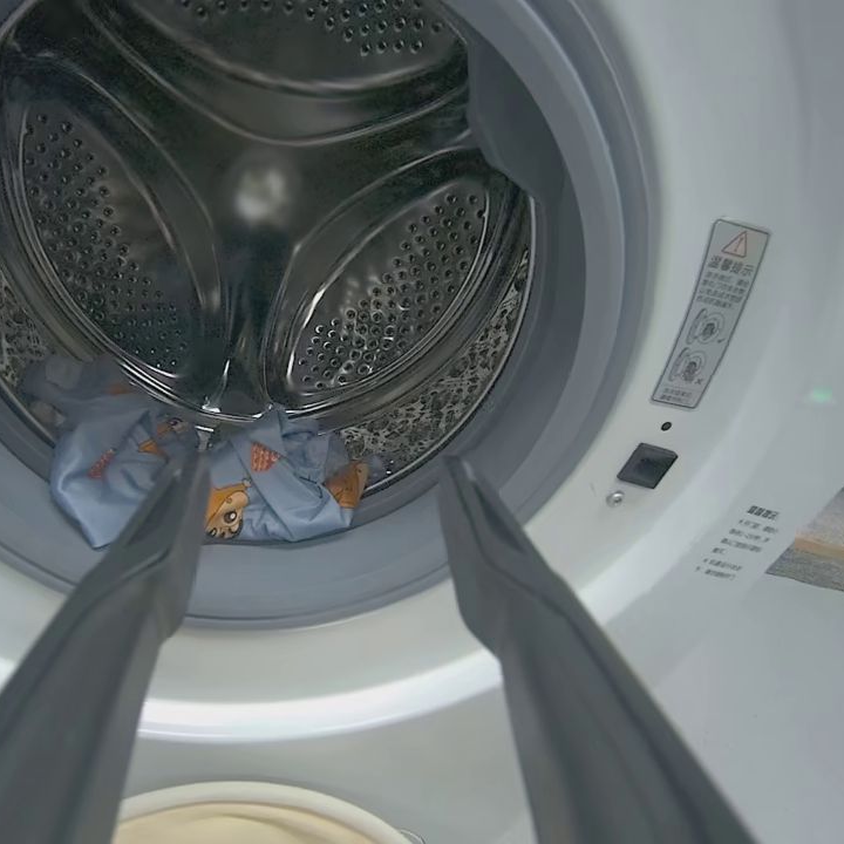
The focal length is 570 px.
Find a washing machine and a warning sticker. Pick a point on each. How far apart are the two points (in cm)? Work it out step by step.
Washing machine: at (597, 244), depth ≈ 21.3 cm
Warning sticker: at (737, 242), depth ≈ 21.9 cm
Gap across the image ≈ 5.9 cm
Depth gap = 21.9 - 21.3 = 0.6 cm
Distance = √(gap across the image² + depth gap²) = √(5.9² + 0.6²) = 5.9 cm
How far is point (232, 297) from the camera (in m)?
0.582
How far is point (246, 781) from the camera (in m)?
0.342
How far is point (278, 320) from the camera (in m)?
0.590
